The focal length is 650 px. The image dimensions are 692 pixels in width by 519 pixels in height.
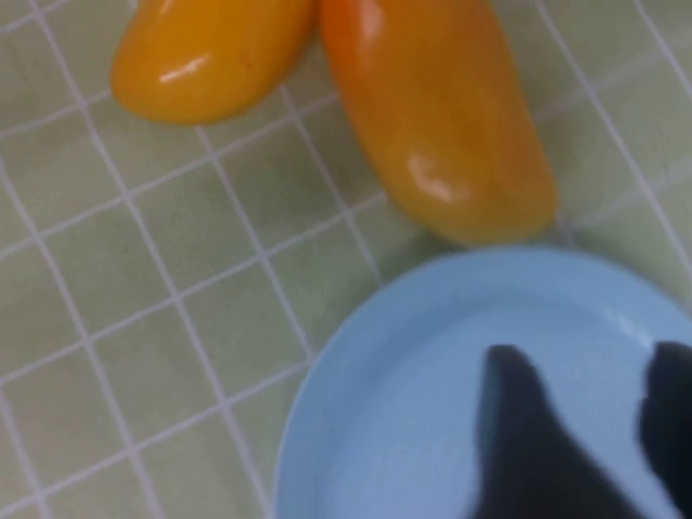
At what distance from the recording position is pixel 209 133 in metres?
0.300

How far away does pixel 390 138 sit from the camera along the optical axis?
0.252 metres

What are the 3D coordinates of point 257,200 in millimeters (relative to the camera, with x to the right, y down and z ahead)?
(-39, -33, 296)

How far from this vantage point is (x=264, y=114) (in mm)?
300

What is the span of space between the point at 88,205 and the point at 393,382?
0.159m

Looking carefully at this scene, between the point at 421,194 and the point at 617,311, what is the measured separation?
0.339 ft

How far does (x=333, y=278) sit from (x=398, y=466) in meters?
0.086

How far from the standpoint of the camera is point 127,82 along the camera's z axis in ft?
0.876

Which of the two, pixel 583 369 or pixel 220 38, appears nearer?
pixel 583 369

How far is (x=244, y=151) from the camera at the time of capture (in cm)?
29.8

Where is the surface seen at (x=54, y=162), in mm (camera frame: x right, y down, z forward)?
(-132, -50, 301)

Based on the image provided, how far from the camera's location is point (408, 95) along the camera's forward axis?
0.250 metres

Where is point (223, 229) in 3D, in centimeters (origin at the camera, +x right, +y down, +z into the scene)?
(-5.4, -2.0, 29.6)

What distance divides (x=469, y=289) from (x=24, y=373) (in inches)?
7.77

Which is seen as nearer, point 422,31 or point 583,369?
point 583,369

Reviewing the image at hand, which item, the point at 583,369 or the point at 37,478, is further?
the point at 37,478

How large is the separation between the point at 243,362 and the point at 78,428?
77mm

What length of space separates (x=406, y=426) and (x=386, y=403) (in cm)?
1.3

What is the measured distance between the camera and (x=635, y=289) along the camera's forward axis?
27.9cm

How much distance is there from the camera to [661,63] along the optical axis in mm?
310

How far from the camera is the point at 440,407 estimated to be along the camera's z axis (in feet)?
0.922
